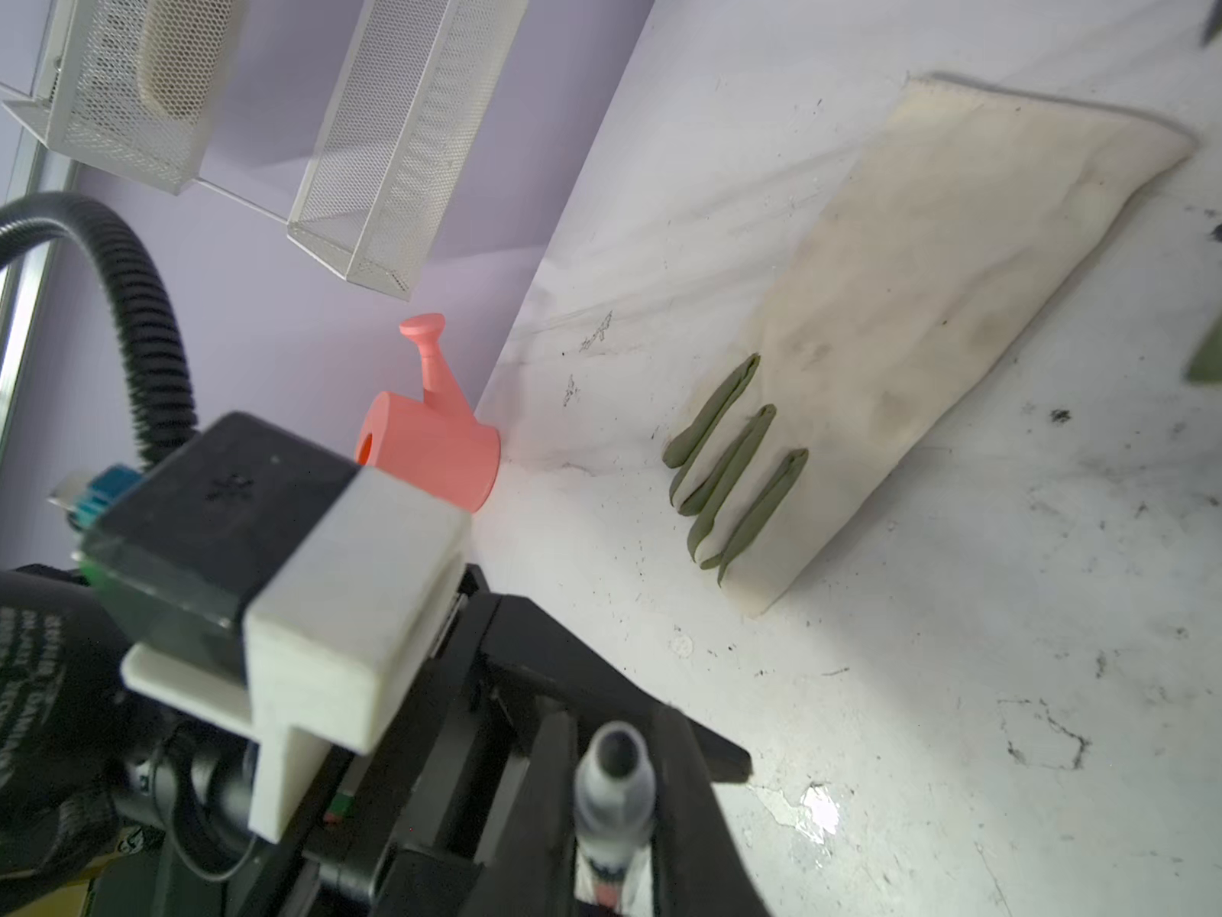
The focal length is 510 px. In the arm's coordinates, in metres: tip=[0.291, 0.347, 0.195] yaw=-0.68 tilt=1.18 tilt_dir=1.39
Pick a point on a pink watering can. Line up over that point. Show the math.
Pink watering can: pixel (426, 444)
Going straight down, the gripper lands at: (944, 729)
Offset right in the image ≈ -0.363 m
Offset up in the image ≈ 0.230 m
Image right, in the arm's axes = (cos(yaw), sin(yaw)) = (cos(-0.68), sin(-0.68)) = (0.778, -0.629)
Image up, in the arm's axes = (-sin(yaw), cos(yaw)) = (0.629, 0.778)
Move = offset right × image right + offset up × image up = -0.363 × (0.778, -0.629) + 0.230 × (0.629, 0.778) = (-0.138, 0.407) m
Target = tip + move = (0.291, 0.347) + (-0.138, 0.407) = (0.153, 0.754) m
Distance to move = √((-0.138)² + 0.407²) = 0.430 m
Lined up already (within 0.02 m)? 0.430 ≥ 0.02, so no
